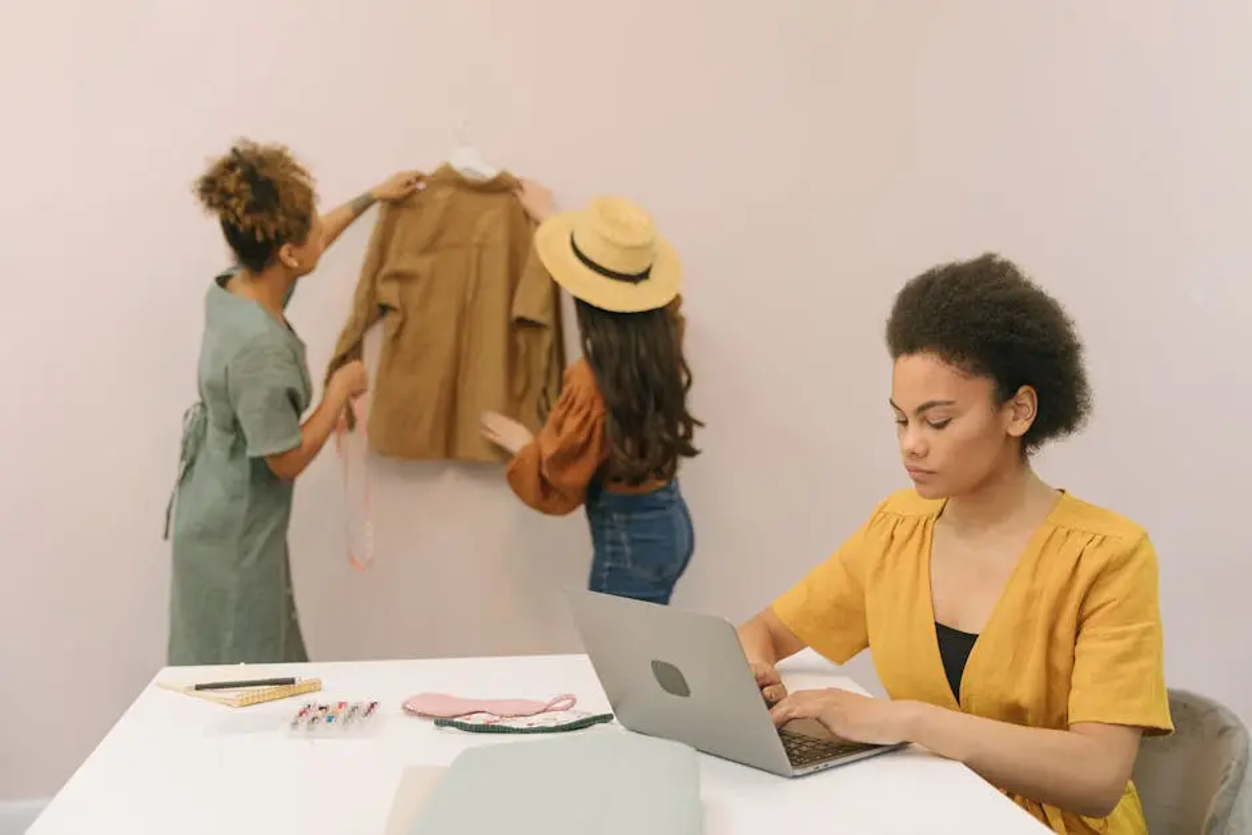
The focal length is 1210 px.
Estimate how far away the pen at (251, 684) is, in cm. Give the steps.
Edges: (192, 687), (296, 680)
Real size across the line of sight: about 14.3 cm
Size in the image = sqrt((296 - 192)^2 + (687 - 680)^2) = 104 px
Depth = focal length * real size / size in the image = 1210 * 14.3 / 104 = 166.4 cm
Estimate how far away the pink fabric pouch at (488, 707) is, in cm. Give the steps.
Edges: (402, 705), (574, 705)
Real size across the line of sight: about 22.3 cm
Size in the image = 574 - 402 = 172 px
Depth = focal length * real size / size in the image = 1210 * 22.3 / 172 = 156.9 cm
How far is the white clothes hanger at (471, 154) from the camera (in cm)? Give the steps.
Edges: (455, 125), (494, 178)
Real size across the line of sight: about 14.0 cm
Size in the image = sqrt((494 - 455)^2 + (178 - 125)^2) = 66 px
Depth = focal length * real size / size in the image = 1210 * 14.0 / 66 = 256.7 cm
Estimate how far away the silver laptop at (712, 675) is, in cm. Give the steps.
Edges: (584, 649), (899, 748)
Real size across the line of sight: about 37.2 cm
Size in the image = sqrt((899 - 584)^2 + (748 - 649)^2) = 330 px
Depth = focal length * real size / size in the image = 1210 * 37.2 / 330 = 136.4 cm
